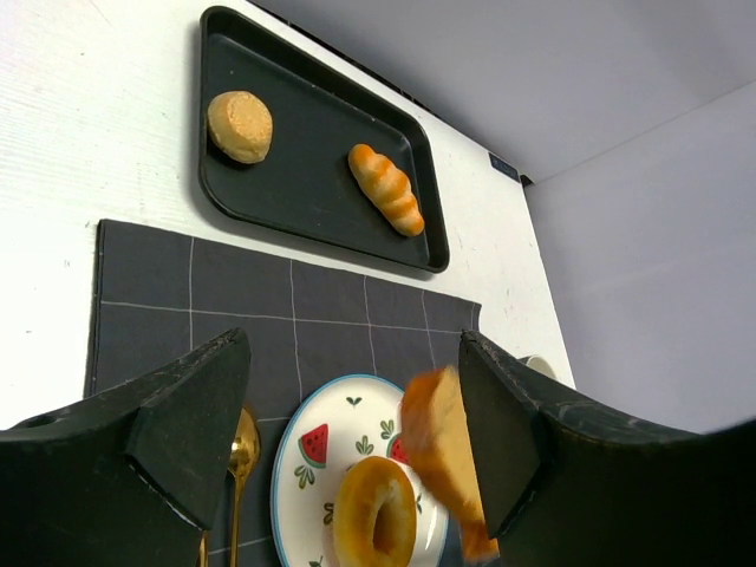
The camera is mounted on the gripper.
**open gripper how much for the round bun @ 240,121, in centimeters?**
~5.7 cm.

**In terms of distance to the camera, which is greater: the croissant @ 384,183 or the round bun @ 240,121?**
The croissant.

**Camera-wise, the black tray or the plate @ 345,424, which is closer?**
The plate.

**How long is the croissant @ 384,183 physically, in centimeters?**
~12.9 cm.

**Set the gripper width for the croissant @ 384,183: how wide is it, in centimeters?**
~5.3 cm.

